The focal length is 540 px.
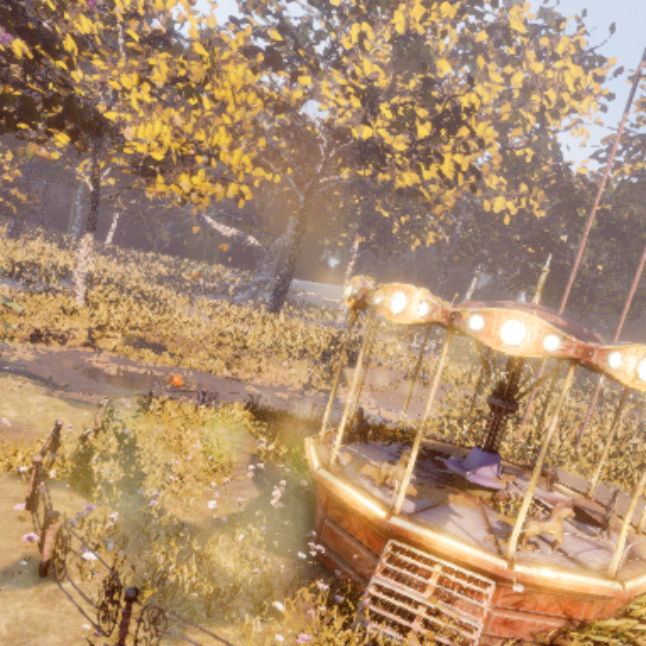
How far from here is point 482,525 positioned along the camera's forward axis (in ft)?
32.0

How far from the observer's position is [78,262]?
27.5 m

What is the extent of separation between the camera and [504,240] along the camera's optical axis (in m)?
60.0

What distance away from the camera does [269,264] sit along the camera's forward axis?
3039 inches

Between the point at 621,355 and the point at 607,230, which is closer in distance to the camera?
the point at 621,355

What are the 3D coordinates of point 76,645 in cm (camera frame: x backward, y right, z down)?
(-606, -289, 381)

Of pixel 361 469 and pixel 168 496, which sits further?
pixel 361 469

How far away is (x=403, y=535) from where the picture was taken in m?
8.44

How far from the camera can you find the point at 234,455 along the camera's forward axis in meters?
12.7

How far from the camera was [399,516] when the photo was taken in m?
8.92

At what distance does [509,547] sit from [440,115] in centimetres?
3444

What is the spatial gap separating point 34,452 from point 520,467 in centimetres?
1217

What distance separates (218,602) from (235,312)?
3147 centimetres

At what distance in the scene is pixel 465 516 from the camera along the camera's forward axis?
10019 mm

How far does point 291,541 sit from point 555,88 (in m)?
57.1

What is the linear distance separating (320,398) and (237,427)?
12.7 metres

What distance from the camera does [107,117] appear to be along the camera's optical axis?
25.2 metres

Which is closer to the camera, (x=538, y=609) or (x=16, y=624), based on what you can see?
(x=16, y=624)

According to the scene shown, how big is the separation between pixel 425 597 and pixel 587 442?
15207 millimetres

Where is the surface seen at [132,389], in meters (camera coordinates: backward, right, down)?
(-19.77, -6.84, 2.55)

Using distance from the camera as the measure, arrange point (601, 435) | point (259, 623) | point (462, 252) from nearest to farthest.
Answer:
1. point (259, 623)
2. point (601, 435)
3. point (462, 252)

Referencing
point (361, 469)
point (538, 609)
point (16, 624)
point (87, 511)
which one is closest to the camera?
point (16, 624)

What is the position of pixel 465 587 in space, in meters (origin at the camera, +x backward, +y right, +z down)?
(-8.42, 2.39, 4.44)
